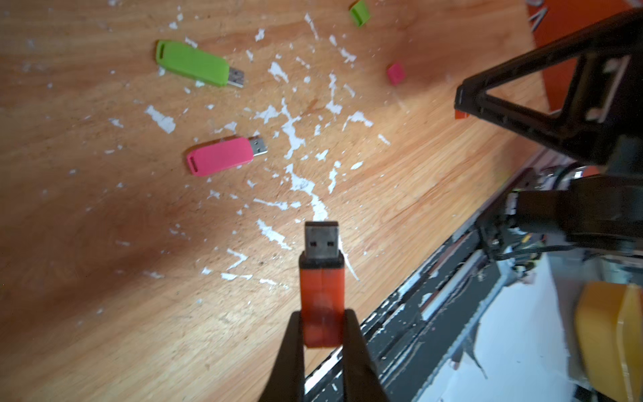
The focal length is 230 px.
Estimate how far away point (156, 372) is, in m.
0.151
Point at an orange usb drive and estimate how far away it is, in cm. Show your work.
Location: (322, 257)
Opposite edges: (320, 221), (324, 346)
Apparent span = sqrt((324 - 320)^2 + (346 - 221)^2) = 125 px
Real span: about 4.8 cm
Depth = focal length * real span / apparent span = 230 * 4.8 / 125 = 8.8 cm
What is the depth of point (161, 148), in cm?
15.4
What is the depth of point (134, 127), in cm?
14.8
